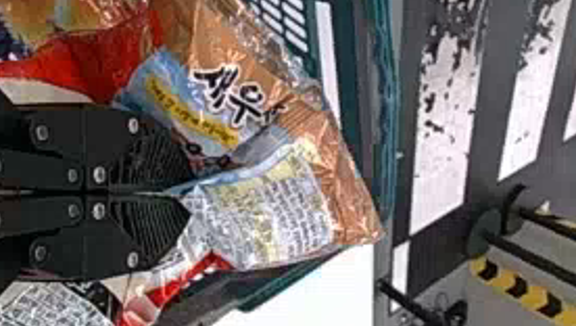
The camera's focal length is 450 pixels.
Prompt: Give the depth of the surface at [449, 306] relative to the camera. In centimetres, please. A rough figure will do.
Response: 259 centimetres.

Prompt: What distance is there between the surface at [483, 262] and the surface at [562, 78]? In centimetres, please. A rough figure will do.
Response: 113 centimetres.

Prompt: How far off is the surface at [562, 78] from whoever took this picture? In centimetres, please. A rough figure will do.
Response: 242 centimetres.

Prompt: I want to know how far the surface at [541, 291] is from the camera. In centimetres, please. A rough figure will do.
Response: 223 centimetres.

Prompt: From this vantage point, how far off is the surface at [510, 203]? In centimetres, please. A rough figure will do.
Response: 255 centimetres.

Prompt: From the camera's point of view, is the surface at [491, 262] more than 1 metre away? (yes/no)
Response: Yes.

